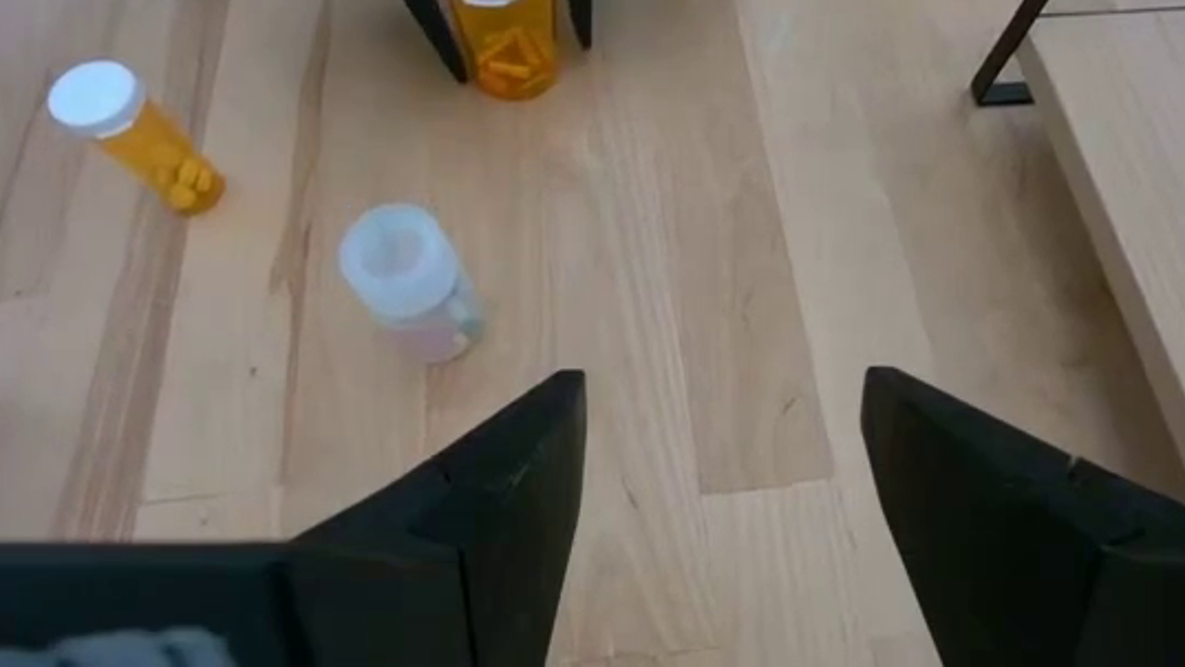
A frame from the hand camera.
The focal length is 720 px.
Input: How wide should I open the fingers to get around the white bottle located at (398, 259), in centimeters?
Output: 3.0
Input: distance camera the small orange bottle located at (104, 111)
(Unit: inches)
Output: 8.9
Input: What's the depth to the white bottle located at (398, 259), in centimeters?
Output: 21.1
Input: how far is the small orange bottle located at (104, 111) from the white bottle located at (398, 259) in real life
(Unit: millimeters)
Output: 113
